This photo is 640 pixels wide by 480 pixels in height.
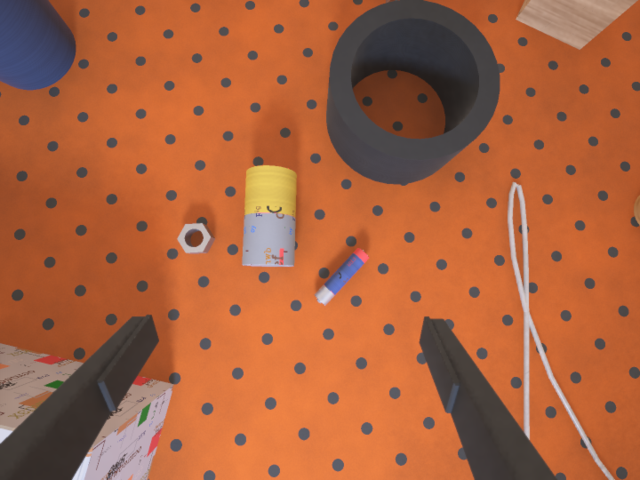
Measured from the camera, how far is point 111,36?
0.773ft

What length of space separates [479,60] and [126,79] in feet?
0.792

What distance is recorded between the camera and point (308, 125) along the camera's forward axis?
0.231m

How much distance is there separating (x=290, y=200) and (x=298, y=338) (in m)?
0.093

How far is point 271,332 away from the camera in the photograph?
0.700 ft

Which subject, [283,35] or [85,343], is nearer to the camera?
[85,343]

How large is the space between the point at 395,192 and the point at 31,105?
270mm

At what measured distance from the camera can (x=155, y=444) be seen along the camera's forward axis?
19.9 centimetres

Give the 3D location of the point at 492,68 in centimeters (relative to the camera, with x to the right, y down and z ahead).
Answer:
(10.3, -10.1, 18.7)

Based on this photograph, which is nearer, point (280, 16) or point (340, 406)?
point (340, 406)

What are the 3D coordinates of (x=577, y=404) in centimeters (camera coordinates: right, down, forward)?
(17.3, 11.1, 21.2)

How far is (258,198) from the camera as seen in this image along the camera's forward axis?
0.627 feet

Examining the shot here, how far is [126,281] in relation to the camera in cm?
21.5

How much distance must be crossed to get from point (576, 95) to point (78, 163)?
0.369 metres

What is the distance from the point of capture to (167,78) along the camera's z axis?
23.3 centimetres

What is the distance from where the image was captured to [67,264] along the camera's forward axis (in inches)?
8.49

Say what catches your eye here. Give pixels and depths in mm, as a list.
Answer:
- nut (188, 235): 215 mm
- battery (269, 217): 189 mm
